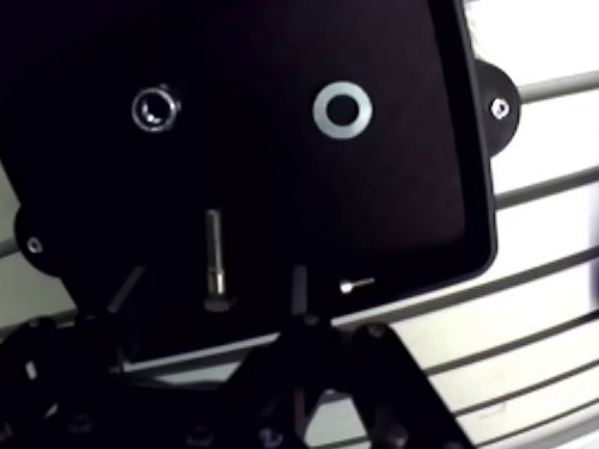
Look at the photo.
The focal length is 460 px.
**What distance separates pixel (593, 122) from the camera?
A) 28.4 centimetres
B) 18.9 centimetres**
B

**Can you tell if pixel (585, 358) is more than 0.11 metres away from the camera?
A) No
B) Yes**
B

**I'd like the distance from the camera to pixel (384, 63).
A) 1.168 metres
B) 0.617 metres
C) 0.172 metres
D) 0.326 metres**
C

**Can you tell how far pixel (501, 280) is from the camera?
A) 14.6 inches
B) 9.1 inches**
B

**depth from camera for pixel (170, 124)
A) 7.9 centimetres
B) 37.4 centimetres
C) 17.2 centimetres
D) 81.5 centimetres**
C

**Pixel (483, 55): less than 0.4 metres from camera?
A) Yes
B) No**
A

